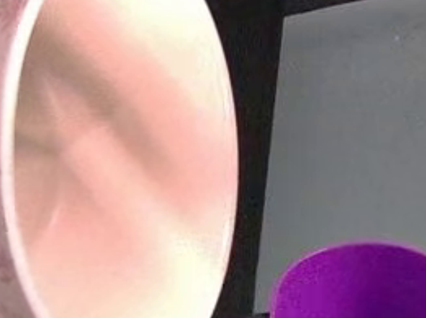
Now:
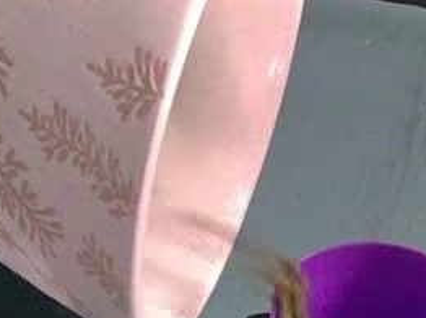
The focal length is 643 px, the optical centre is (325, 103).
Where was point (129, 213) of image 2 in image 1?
[12, 276]
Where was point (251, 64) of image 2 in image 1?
[194, 107]
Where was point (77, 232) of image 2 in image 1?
out of view
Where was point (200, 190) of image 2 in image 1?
[182, 234]
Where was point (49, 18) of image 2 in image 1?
out of view
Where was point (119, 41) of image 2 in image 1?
out of view
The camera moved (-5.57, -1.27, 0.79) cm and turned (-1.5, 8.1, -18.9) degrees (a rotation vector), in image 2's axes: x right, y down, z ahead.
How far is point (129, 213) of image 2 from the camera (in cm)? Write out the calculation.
Match in image 1: (12, 276)
Lens distortion: small
Without the rotation = (12, 276) rotated by (1.5, -8.1, 18.9) degrees = (-148, 138)
Parallax in x = -148 - 129 = -277 px
Pixels from centre = -148 - 325 = -473 px
Depth = (focal length · move right - pixels from centre · move ahead) / parallax = (643 · (-5.57) - (-473) · 0.79) / (-277) = (-3581.51 - (-373.67)) / (-277) = -3207.84 / (-277) = 11.6 cm
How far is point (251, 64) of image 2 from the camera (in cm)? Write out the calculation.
Match in image 1: (194, 107)
Lens distortion: small
Without the rotation = (194, 107) rotated by (1.5, -8.1, 18.9) degrees = (106, 31)
Parallax in x = 106 - 251 = -145 px
Pixels from centre = 106 - 325 = -219 px
Depth = (focal length · move right - pixels from centre · move ahead) / parallax = (643 · (-5.57) - (-219) · 0.79) / (-145) = (-3581.51 - (-173.01)) / (-145) = -3408.5 / (-145) = 23.5 cm
